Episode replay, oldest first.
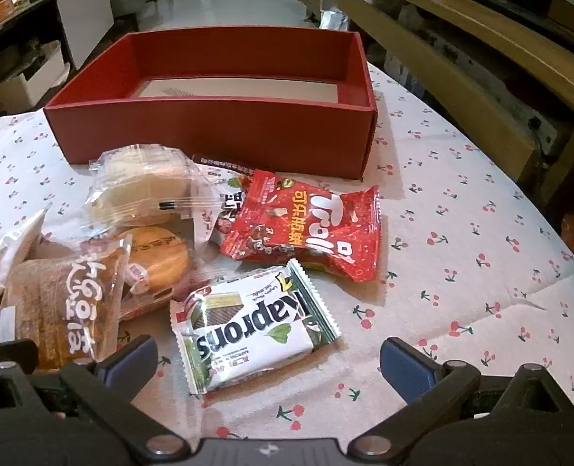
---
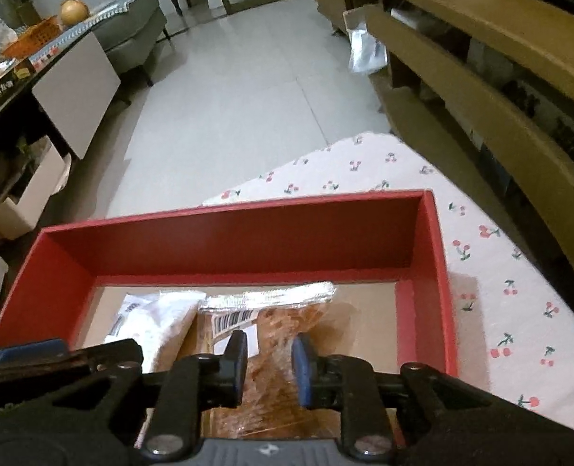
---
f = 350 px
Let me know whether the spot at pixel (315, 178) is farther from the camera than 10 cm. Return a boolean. True
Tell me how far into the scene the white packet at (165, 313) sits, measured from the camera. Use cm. Approximately 21.0 cm
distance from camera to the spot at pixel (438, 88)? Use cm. Approximately 37.3 cm
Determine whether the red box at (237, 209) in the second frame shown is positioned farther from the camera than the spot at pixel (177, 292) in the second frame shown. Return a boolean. False
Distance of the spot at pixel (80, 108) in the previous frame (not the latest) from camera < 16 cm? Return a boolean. False
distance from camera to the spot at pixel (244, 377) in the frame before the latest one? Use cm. Approximately 17.4 cm
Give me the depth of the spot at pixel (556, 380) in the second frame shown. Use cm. Approximately 15.0 cm
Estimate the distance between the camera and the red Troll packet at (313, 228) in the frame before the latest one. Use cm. Approximately 23.5 cm
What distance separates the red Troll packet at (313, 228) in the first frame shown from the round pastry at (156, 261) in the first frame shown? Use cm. Approximately 10.3 cm
